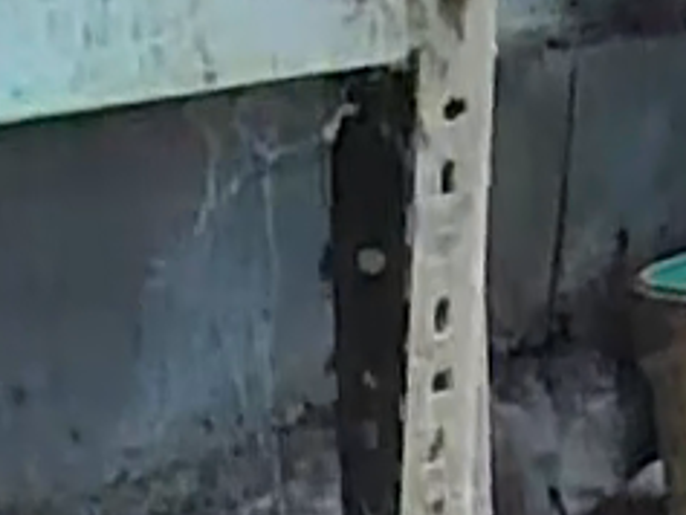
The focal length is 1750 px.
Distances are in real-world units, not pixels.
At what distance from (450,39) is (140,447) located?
72.1 centimetres

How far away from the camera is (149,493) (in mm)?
1134

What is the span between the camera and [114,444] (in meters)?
1.12

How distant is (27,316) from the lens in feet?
3.25

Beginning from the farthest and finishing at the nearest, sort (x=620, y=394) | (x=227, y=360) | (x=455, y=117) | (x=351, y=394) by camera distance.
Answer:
(x=620, y=394), (x=227, y=360), (x=351, y=394), (x=455, y=117)

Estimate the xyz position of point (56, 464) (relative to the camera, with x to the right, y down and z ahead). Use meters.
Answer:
(-0.174, 0.127, 1.109)

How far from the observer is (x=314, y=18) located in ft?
1.34

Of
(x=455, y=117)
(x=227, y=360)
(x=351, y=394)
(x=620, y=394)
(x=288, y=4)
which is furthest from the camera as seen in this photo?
(x=620, y=394)

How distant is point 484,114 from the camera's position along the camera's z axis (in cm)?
46.0

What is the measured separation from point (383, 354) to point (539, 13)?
36.70 inches

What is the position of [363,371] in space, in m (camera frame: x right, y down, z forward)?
(0.006, 0.036, 0.550)

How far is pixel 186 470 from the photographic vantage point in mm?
1142

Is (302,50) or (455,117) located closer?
(302,50)

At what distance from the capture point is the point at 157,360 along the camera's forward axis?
1.06 metres

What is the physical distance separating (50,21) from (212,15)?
42 millimetres

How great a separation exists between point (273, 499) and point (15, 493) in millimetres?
165

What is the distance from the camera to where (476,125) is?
1.504 feet

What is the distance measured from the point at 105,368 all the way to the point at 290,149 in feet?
2.10

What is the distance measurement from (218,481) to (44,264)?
264mm

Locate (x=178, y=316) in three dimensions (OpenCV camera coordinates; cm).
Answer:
(-9.4, 3.4, 102.8)

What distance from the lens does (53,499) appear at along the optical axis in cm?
111.5

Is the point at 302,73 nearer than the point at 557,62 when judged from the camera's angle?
Yes
